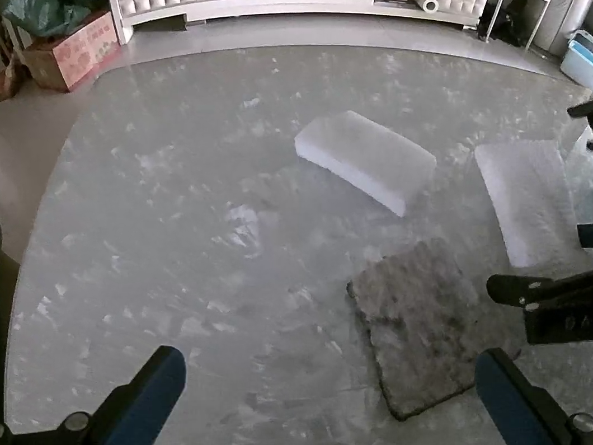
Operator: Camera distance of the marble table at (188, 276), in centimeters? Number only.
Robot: 19.6
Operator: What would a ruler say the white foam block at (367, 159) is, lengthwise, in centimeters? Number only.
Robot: 9.7
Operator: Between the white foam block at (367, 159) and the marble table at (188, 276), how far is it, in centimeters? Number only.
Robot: 14.1
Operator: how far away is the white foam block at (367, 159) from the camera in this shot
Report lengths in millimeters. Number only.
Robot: 231
